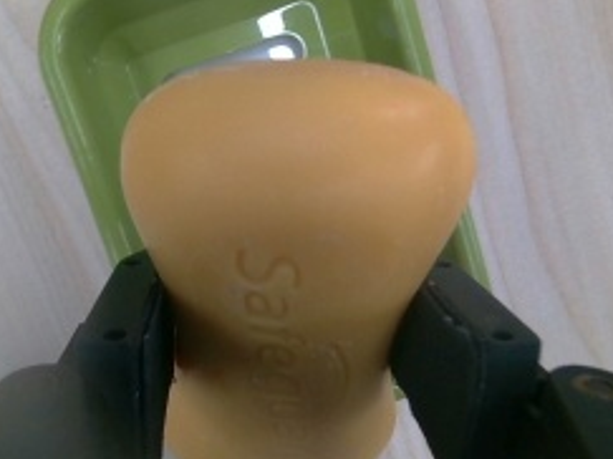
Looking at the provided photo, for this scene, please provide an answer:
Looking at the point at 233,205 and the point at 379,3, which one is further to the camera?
the point at 379,3

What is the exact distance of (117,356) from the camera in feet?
0.22

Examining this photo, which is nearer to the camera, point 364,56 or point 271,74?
point 271,74

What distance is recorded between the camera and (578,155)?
18.7cm

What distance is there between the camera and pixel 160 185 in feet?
0.23

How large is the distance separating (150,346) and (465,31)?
0.488 ft

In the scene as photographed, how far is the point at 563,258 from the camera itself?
0.623 ft

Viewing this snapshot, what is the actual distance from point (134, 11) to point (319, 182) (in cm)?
10.0

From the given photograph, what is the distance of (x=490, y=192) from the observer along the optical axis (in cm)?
18.5

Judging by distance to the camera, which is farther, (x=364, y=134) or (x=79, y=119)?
(x=79, y=119)

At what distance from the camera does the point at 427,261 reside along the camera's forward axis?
3.20 inches

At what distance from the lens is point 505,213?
186 millimetres

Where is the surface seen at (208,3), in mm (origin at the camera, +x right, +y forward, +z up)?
(-27, 149, 61)

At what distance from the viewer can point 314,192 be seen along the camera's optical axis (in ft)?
0.23

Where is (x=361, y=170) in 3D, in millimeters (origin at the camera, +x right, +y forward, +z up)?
(7, 69, 7)

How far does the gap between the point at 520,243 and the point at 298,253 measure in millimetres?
134

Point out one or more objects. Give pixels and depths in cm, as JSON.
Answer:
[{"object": "dish", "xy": [117, 31], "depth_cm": 14.4}]

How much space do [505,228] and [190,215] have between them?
5.50 inches
